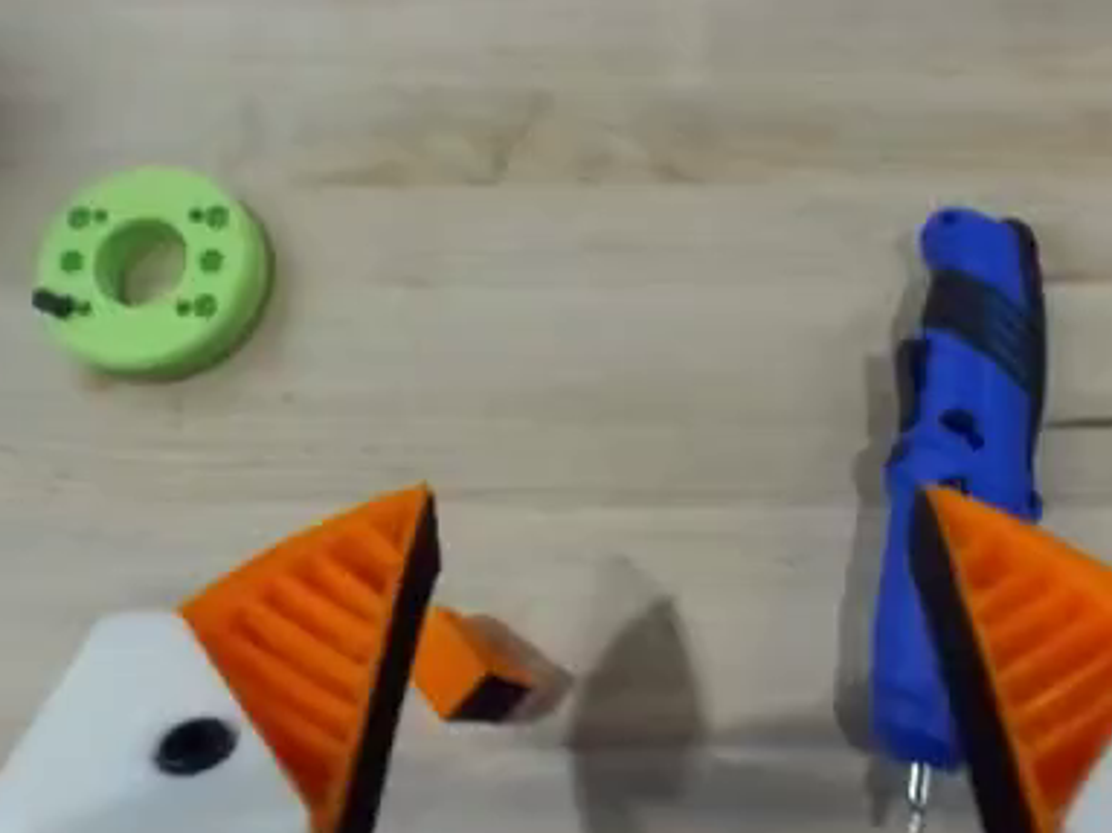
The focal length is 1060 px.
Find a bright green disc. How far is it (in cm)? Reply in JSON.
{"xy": [161, 338], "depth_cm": 41.3}
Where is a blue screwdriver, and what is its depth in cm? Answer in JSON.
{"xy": [974, 355], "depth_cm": 38.0}
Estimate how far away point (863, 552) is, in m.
0.401
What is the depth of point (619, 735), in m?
0.388
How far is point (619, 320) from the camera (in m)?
0.429
